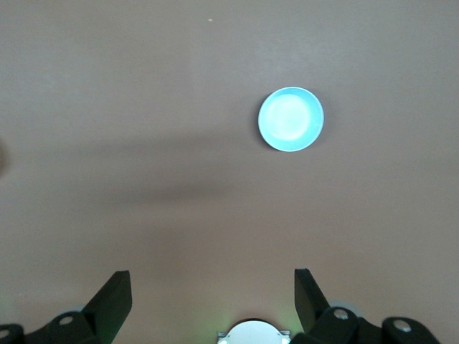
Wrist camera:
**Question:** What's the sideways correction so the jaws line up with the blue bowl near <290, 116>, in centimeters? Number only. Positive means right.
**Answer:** 13.2

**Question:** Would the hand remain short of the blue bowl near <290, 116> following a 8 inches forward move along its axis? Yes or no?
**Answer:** Yes

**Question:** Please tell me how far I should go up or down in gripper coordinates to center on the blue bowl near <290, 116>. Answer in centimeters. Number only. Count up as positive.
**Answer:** 12.6

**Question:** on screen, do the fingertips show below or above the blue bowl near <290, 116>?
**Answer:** Below

